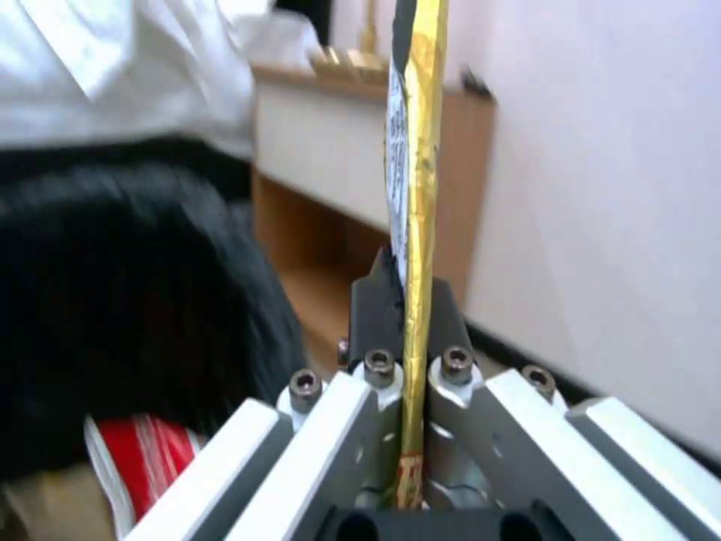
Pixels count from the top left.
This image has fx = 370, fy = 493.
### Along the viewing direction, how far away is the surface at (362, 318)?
11.3 cm.

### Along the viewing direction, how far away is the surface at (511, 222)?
78.2 cm.

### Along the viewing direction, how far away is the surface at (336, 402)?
7.8 cm.

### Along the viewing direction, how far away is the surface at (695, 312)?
61.0 cm.

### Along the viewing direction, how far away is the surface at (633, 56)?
61.2 cm.

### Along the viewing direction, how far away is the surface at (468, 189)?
72.9 cm.

